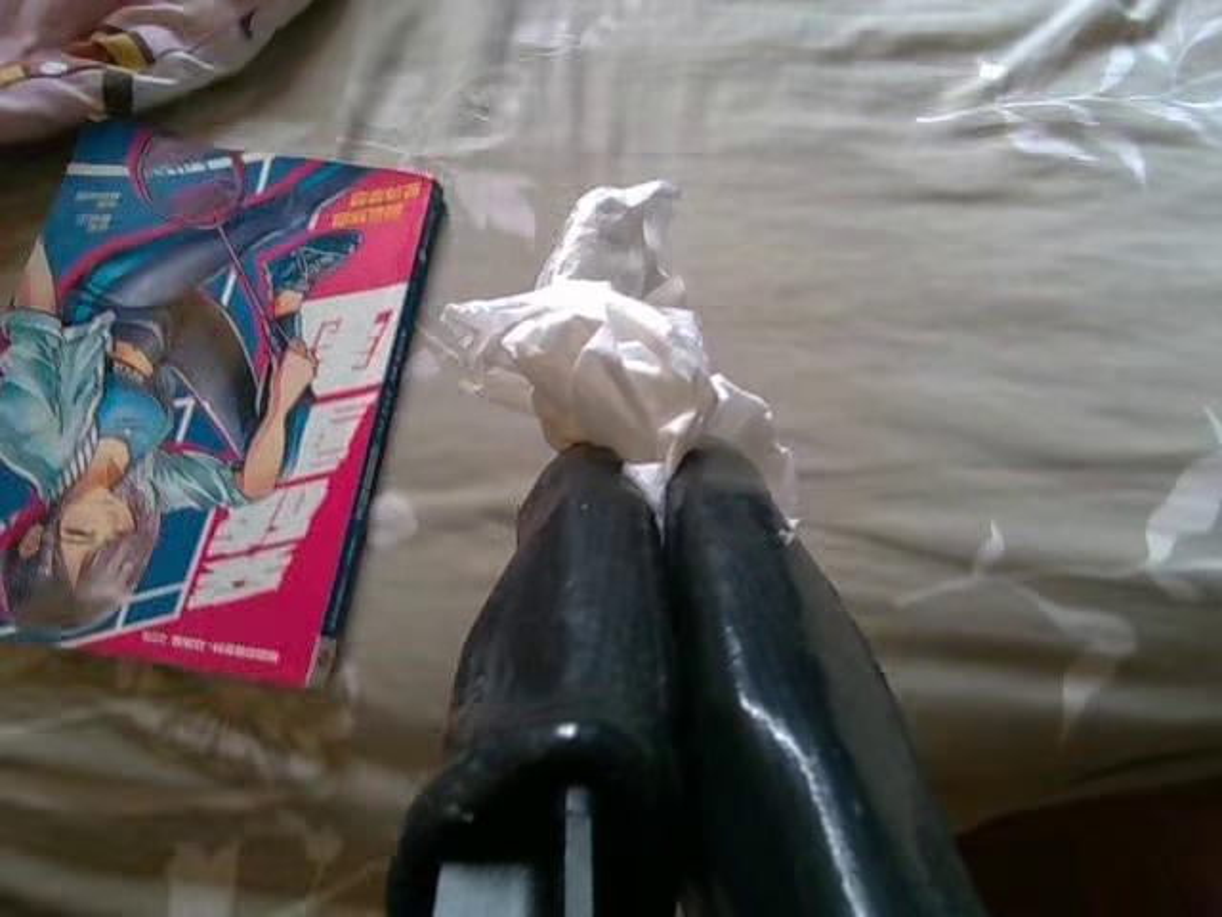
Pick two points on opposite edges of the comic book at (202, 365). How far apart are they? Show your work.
Actual size ~ 20.6 cm
Edges: (152, 659), (239, 152)
Apparent size = sqrt((239 - 152)**2 + (659 - 152)**2) = 514 px
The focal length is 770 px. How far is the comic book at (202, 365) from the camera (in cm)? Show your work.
Depth = focal length * actual size / apparent size = 770 * 20.6 / 514 = 30.9 cm
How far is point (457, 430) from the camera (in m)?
0.296
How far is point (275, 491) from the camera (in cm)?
27.8
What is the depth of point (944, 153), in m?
0.346
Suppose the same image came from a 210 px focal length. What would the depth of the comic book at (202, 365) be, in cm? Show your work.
Depth = focal length * actual size / apparent size = 210 * 20.6 / 514 = 8.4 cm
